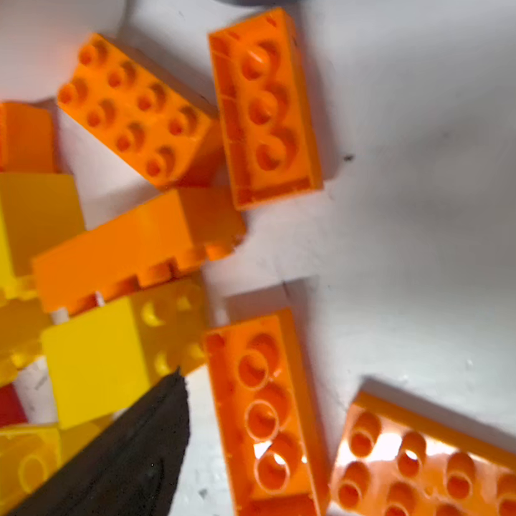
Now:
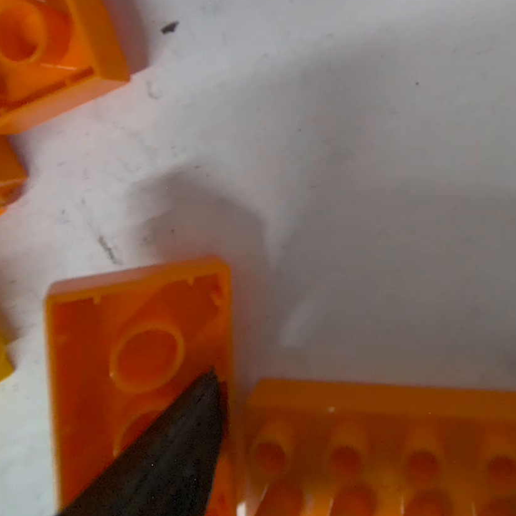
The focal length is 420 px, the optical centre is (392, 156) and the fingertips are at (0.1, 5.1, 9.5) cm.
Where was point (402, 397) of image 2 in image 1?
[452, 435]
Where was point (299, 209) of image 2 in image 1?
[411, 283]
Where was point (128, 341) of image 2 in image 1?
[283, 350]
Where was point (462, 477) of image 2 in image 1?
[482, 503]
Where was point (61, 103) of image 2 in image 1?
[282, 196]
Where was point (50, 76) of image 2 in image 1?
[279, 179]
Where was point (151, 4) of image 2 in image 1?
[340, 142]
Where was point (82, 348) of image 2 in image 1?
[256, 348]
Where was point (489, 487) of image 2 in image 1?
out of view
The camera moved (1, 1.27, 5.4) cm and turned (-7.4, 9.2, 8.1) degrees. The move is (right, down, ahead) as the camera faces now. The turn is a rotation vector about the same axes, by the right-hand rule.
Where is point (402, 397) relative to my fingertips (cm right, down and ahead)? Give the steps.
Match in image 1: (452, 435)
Lens distortion: small, but non-square pixels can throw off triangulation
Estimated depth ≈ 9.7 cm
Right of the camera ≈ 0.2 cm
Down from the camera ≈ 5.2 cm
Offset = (right, down, depth) − fingertips = (0.2, 5.2, 9.7) − (0.1, 5.1, 9.5) = (0.1, 0.1, 0.2) cm
If I closed now, would that point be between the fingertips? yes
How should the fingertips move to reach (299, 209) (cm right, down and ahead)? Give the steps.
Match in image 1: (411, 283)
Lens distortion: small
Corrected for the turn = (411, 283) rotated by (7.4, -9.2, -8.1) degrees = (357, 227)
Shift in x = 357 − 299 = 58 px
Pixels from centre = 357 − 392 = -35 px
Depth = (focal length × move right − pixels from centre × move ahead) ÷ shift = (420 × 1 − (-35) × 5.4) ÷ 58 = (420 − (-189)) ÷ 58 = 609 ÷ 58 = 10.5 cm
Right of the camera = (x − centre x) × depth ÷ focal length = (299 − 392) × 10.5 ÷ 420 = -2.3 cm
Down from the camera = (y − centre y) × depth ÷ focal length = (209 − 156) × 10.5 ÷ 420 = 1.3 cm
Offset = (right, down, depth) − fingertips = (-2.3, 1.3, 10.5) − (0.1, 5.1, 9.5) = (-2.4, -3.8, 1.0) cm
If I closed now, would that point be between the fingertips? no
